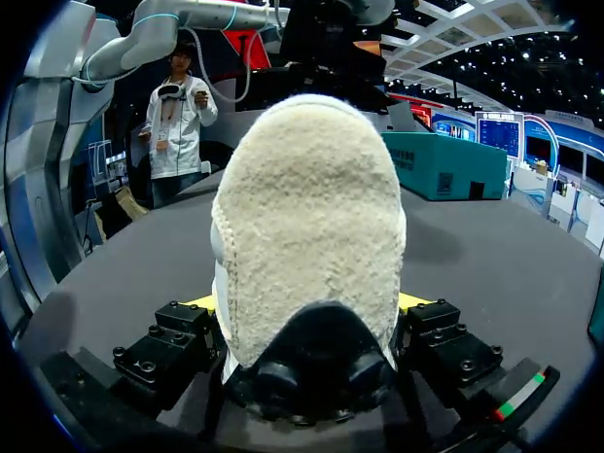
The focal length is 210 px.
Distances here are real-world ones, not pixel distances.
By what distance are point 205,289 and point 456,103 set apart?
7.100 metres

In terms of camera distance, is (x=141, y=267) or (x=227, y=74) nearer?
(x=141, y=267)

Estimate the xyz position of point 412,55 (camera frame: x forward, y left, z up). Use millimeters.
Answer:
(3446, -2918, 4507)

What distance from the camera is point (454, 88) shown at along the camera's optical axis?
3.790 metres

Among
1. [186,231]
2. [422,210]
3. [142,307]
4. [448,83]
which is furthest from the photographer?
[448,83]

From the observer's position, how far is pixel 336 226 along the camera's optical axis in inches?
2.23

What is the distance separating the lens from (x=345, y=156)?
0.055 m

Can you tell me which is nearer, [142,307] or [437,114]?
[142,307]

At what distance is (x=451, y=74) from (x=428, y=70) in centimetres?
74.7

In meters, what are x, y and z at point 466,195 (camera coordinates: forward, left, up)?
(0.360, -0.377, 0.067)

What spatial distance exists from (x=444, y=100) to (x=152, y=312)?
692.1cm

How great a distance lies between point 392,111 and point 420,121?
7.490 ft

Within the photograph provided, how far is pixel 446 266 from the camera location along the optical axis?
0.555ft

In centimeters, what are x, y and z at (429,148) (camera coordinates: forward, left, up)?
(34.3, -26.1, 15.9)

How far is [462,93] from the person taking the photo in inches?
148.66

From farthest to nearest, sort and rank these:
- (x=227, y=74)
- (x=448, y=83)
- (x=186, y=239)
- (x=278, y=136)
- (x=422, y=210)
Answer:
(x=448, y=83)
(x=227, y=74)
(x=422, y=210)
(x=186, y=239)
(x=278, y=136)

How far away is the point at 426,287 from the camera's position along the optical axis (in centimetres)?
14.9

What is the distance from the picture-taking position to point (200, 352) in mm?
63

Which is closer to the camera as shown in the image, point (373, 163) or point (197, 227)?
point (373, 163)

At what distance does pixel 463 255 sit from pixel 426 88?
6.494 meters

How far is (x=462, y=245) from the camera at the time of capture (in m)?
0.201

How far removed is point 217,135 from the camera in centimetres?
227.0

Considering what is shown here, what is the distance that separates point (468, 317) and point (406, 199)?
30.8 centimetres
